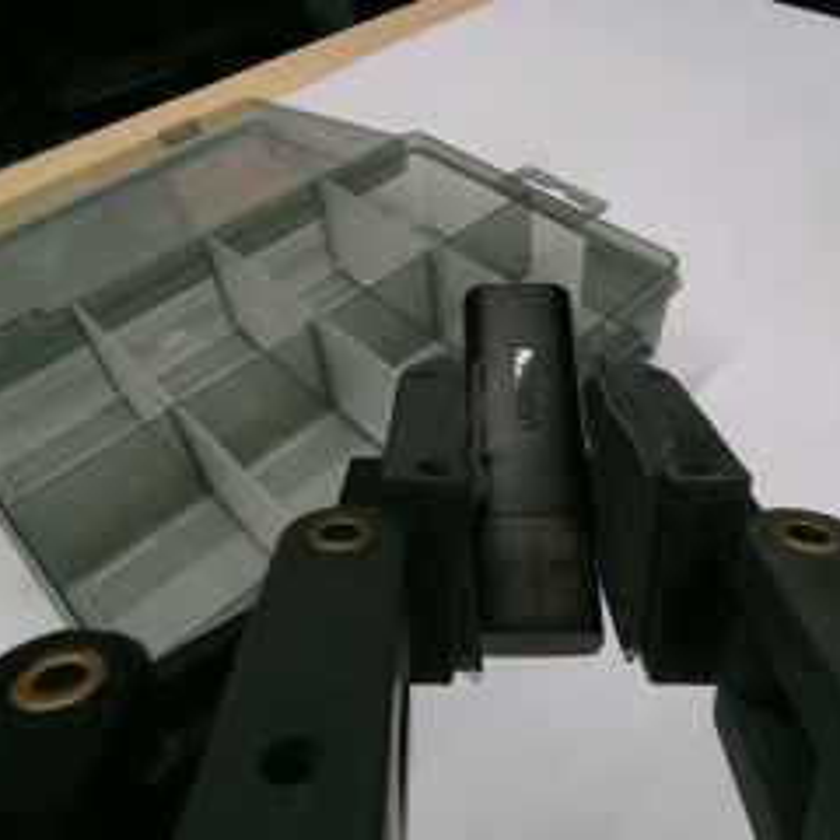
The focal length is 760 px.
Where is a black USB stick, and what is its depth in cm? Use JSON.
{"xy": [533, 526], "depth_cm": 9.5}
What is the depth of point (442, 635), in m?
0.08
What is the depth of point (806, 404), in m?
0.25
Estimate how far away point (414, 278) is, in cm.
24.8
